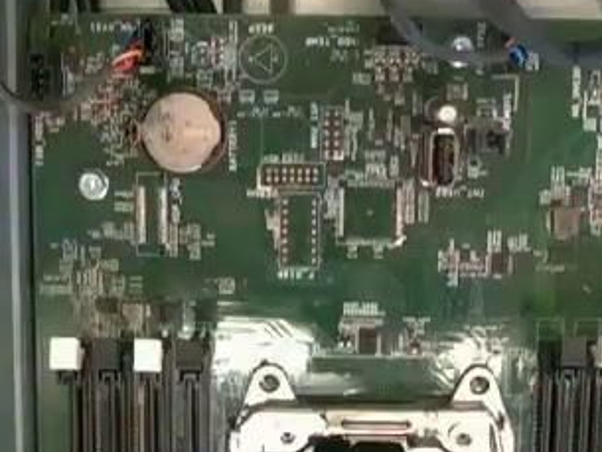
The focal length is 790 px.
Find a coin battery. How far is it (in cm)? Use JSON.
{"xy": [178, 131], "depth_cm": 19.9}
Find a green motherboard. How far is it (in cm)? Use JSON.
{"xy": [372, 204], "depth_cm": 20.7}
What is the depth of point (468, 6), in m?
0.21
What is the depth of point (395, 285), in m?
0.21
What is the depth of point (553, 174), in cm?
20.7
